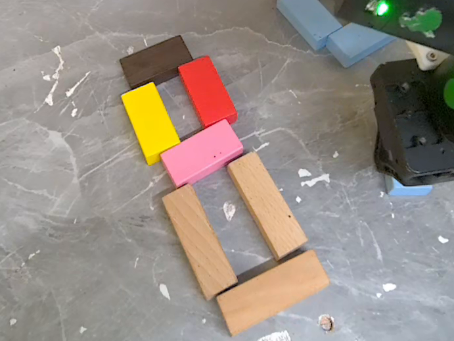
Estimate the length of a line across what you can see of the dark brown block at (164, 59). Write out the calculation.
Physical size ≈ 6.0 cm
Opposite edges: (124, 76), (189, 50)
Apparent size = √((189 - 124)² + (76 - 50)²) = 70 px
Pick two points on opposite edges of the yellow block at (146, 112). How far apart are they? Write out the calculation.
Physical size ≈ 5.8 cm
Opposite edges: (136, 88), (163, 151)
Apparent size = √((163 - 136)² + (151 - 88)²) = 69 px
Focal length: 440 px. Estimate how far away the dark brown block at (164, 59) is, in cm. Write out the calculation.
Depth = focal length · physical size / apparent size = 440 · 6.0 / 70 = 37.7 cm
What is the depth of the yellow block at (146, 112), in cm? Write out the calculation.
Depth = focal length · physical size / apparent size = 440 · 5.8 / 69 = 37.0 cm
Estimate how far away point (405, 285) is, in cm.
30.5
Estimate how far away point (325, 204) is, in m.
0.33
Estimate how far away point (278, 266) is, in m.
0.30
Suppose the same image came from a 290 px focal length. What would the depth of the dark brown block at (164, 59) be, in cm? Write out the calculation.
Depth = focal length · physical size / apparent size = 290 · 6.0 / 70 = 24.9 cm
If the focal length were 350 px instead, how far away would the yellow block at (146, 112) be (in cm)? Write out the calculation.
Depth = focal length · physical size / apparent size = 350 · 5.8 / 69 = 29.4 cm
